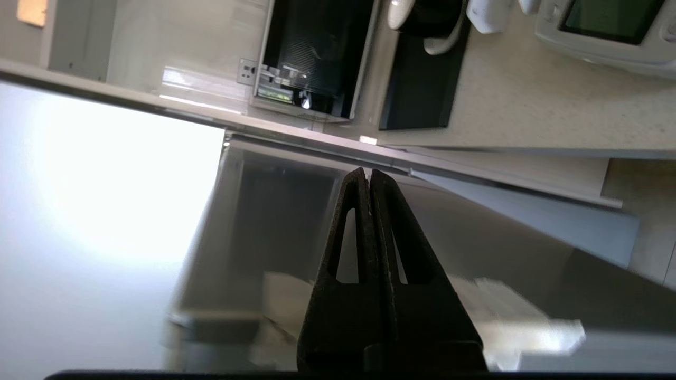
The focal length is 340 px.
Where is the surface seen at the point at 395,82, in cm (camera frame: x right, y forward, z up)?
(12.7, 77.7, 24.6)

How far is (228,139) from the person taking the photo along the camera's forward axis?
679 millimetres

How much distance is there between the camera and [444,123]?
1.861ft

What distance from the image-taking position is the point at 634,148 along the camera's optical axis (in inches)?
11.36

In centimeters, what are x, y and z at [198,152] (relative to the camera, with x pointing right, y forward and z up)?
(-26.8, 64.5, 7.2)

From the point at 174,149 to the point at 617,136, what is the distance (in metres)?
0.648

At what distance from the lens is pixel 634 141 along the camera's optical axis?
0.947 ft

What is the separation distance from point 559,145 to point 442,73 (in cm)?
29.6

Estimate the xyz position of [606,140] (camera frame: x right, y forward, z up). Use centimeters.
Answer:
(24.5, 31.2, 4.6)

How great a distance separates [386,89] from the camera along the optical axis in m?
0.810

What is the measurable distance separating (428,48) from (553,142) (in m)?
0.344

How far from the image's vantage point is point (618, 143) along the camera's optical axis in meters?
0.301

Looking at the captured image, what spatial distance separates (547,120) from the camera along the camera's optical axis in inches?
14.80

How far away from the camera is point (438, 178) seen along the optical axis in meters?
0.806

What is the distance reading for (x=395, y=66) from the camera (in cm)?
78.4
